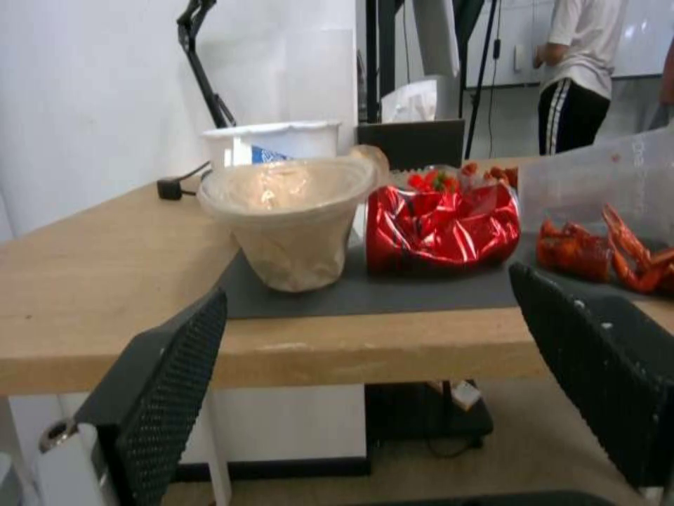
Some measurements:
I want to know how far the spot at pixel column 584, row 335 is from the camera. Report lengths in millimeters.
85 mm.
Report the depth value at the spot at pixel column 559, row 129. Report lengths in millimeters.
1936 mm.
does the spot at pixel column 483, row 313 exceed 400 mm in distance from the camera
No.
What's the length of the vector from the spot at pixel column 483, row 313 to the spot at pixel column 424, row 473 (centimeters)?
98 cm.
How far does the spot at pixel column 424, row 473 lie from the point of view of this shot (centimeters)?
108 cm.
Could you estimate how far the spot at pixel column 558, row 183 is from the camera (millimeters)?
329 mm.
